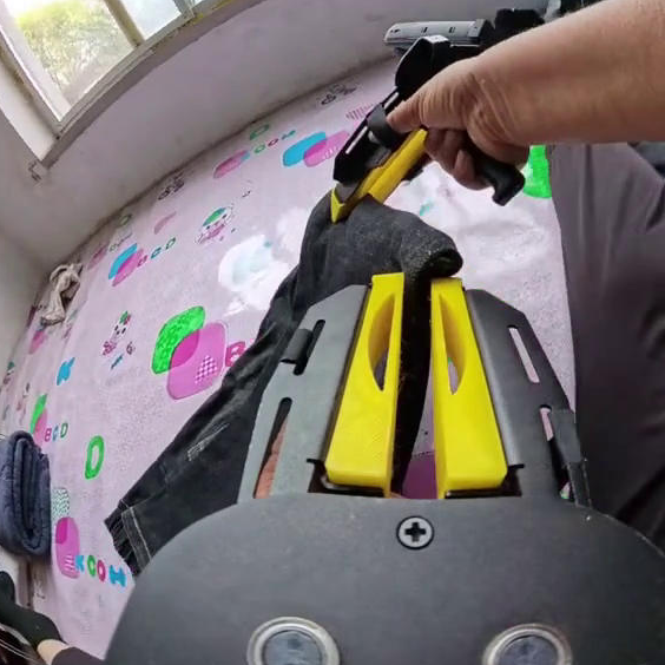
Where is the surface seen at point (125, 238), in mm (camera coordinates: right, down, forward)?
(-660, -261, 924)

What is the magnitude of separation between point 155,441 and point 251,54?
1005mm

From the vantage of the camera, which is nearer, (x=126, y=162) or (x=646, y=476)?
(x=646, y=476)

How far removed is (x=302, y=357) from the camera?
9.2cm

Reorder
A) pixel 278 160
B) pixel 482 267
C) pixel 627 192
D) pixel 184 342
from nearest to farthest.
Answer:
pixel 627 192, pixel 482 267, pixel 184 342, pixel 278 160

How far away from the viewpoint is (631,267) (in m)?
0.154

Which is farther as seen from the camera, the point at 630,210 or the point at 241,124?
the point at 241,124

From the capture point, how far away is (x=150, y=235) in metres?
0.813

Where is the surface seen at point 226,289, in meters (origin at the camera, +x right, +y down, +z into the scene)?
(-0.163, -0.062, 0.499)

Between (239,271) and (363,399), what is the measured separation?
46.7 centimetres

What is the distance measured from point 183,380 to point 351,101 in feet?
2.367

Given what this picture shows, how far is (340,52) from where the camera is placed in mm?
776

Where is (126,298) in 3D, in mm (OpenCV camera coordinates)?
(-463, -58, 678)

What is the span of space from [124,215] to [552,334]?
53.63 inches

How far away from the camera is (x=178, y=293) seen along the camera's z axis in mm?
569

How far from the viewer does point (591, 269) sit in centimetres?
20.1

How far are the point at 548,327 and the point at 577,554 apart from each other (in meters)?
0.262

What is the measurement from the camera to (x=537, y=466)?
0.191 ft

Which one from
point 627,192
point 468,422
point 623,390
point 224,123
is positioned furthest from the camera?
point 224,123

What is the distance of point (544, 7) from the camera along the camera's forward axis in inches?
23.23

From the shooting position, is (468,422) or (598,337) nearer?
(468,422)

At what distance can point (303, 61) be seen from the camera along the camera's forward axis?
79.5 centimetres

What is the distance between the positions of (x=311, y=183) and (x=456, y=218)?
29.7 cm
